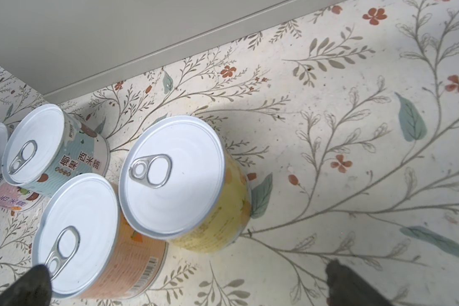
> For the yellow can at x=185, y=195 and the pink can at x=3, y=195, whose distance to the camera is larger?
Looks like the pink can.
